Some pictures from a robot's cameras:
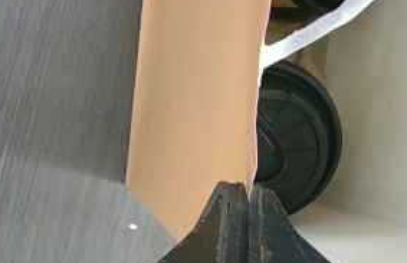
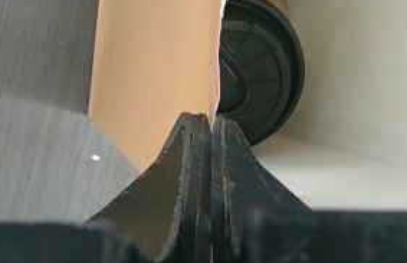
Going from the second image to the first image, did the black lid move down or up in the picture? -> Down.
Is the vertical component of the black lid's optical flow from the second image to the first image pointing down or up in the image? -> Down.
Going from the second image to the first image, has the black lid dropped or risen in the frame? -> Dropped.
